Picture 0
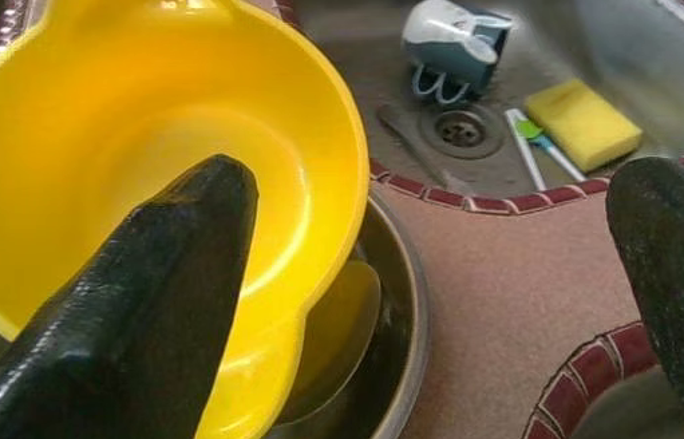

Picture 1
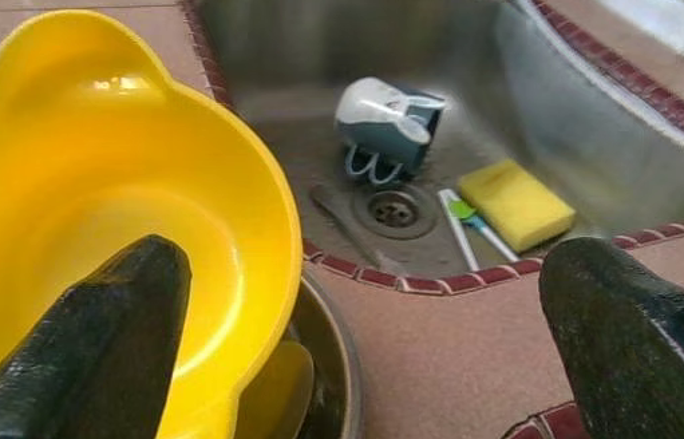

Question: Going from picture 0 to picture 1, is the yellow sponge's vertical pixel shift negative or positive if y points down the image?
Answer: positive

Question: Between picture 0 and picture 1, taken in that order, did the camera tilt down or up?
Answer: up

